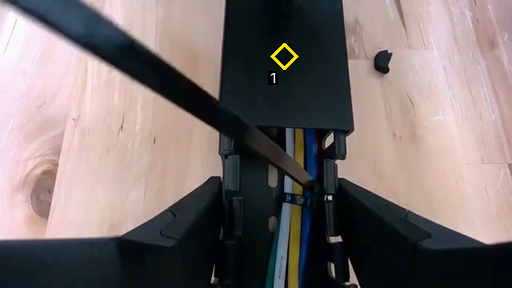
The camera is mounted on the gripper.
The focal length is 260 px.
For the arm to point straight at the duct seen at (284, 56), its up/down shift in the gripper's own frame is 2 inches up.
